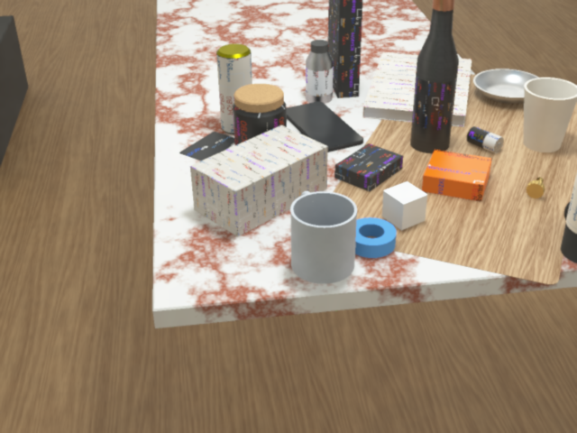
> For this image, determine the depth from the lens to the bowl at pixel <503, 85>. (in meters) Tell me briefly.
It's about 1.36 metres away.
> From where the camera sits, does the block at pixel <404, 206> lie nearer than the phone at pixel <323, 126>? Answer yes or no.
yes
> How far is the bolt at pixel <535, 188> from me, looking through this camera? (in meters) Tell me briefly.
Around 1.05 metres.
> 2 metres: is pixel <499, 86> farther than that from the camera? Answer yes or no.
no
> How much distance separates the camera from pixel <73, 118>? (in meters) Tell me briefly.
Estimated at 2.96 metres.
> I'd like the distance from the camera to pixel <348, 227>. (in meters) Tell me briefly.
0.88 metres or so.
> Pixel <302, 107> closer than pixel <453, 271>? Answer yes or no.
no
